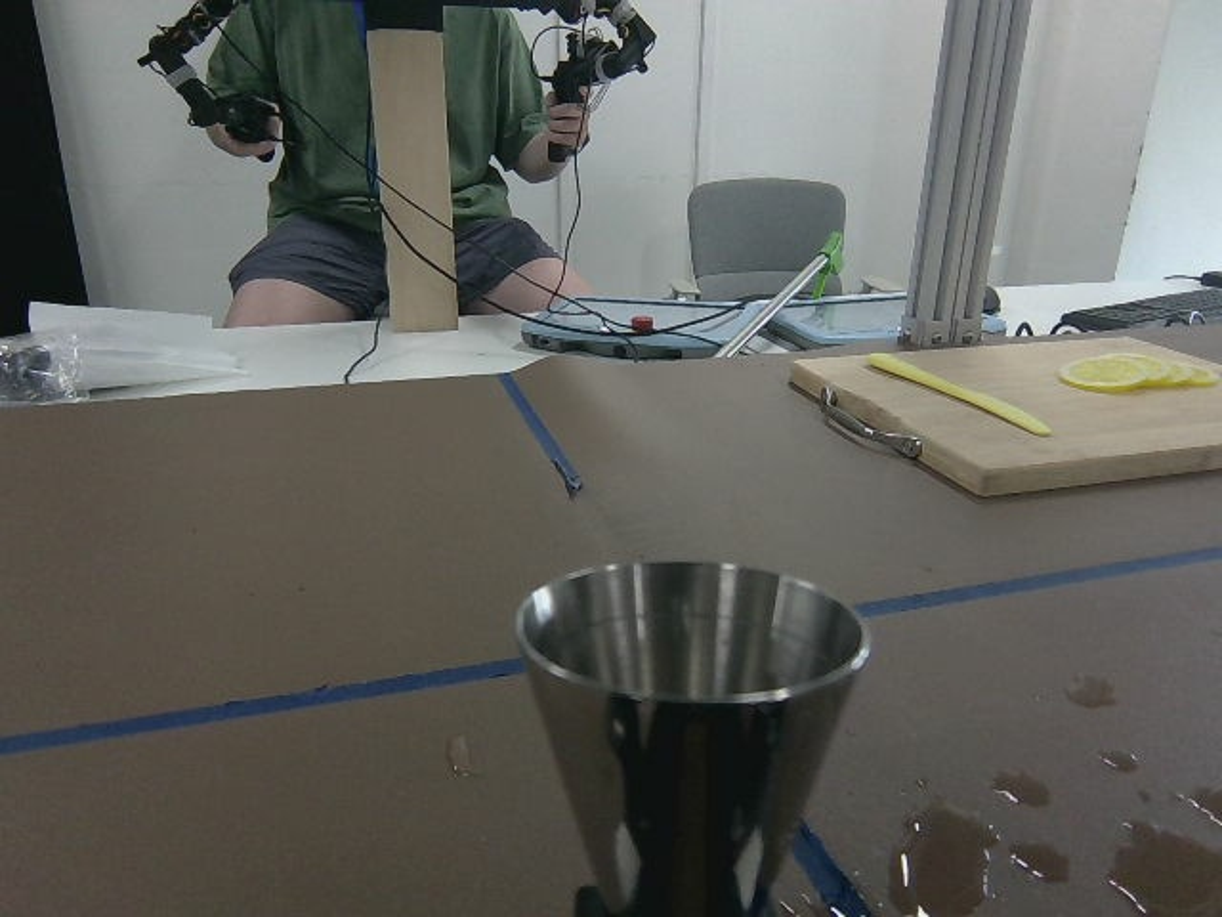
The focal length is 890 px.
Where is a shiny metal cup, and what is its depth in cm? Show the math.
Position in the image: (711, 717)
Opposite edges: (550, 739), (829, 739)
Size in pixels = 829 - 550 = 279 px
Real size ~ 5.4 cm
Depth = focal length * real size / size in pixels = 890 * 5.4 / 279 = 17.2 cm
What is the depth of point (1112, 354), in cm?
66.4
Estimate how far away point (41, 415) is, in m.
0.609
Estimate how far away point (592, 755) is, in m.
0.167
